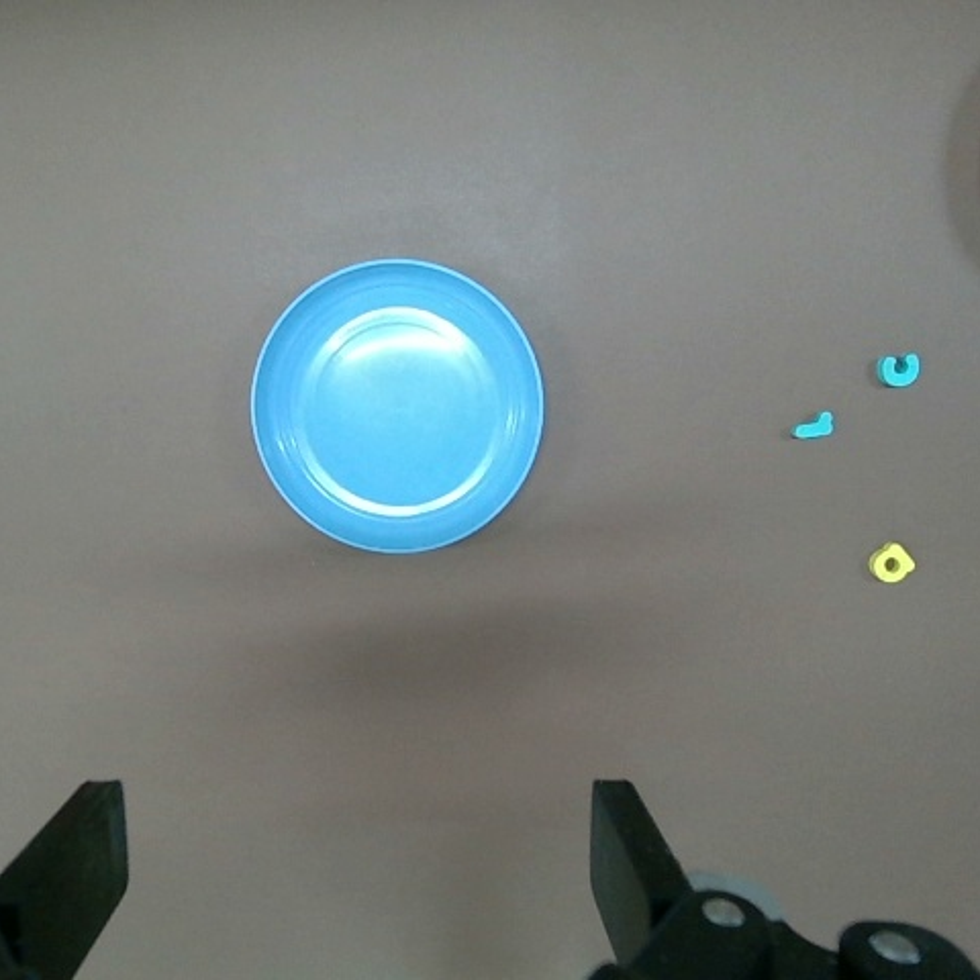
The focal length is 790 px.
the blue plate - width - 0.199 m.
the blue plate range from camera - 0.550 m.
